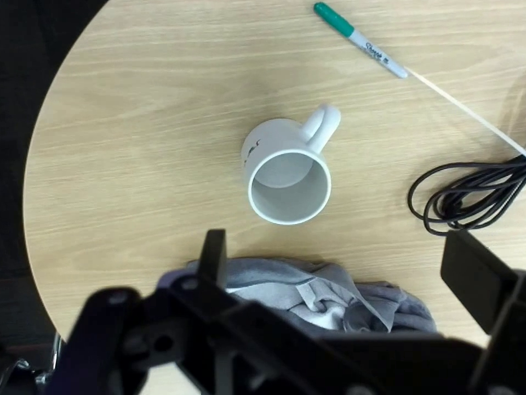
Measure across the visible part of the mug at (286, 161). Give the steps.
Physical size ≈ 12.8 cm
Edge pixels: (278, 224), (293, 120)
Size in pixels = √((293 − 278)² + (224 − 120)²) = 105 px
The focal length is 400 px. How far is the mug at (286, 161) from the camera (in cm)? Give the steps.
Depth = focal length × physical size ÷ size in pixels = 400 × 12.8 ÷ 105 = 48.8 cm
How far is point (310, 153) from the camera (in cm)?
41.4
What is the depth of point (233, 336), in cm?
8.8
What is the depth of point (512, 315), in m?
0.094
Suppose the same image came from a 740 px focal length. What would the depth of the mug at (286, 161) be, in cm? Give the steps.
Depth = focal length × physical size ÷ size in pixels = 740 × 12.8 ÷ 105 = 90.2 cm
